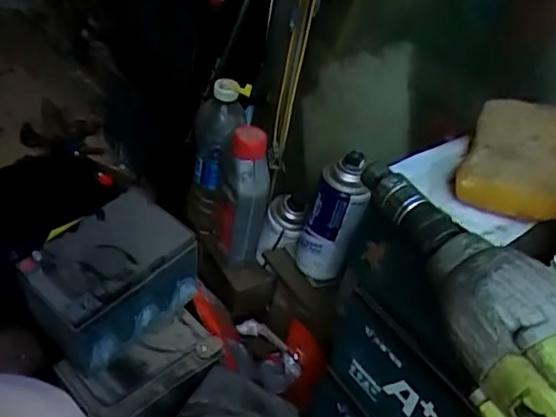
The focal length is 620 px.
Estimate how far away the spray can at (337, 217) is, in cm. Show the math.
Edge pixels: (357, 151), (313, 282)
Physical span ≈ 16.3 cm
Span in pixels = √((357 - 313)² + (282 - 151)²) = 138 px
Distance from the camera = focal length × physical span / span in pixels = 620 × 16.3 / 138 = 73.2 cm
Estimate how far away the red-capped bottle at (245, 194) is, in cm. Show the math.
Edge pixels: (254, 125), (230, 265)
Physical span ≈ 18.5 cm
Span in pixels = √((254 - 230)² + (265 - 125)²) = 142 px
Distance from the camera = focal length × physical span / span in pixels = 620 × 18.5 / 142 = 80.8 cm
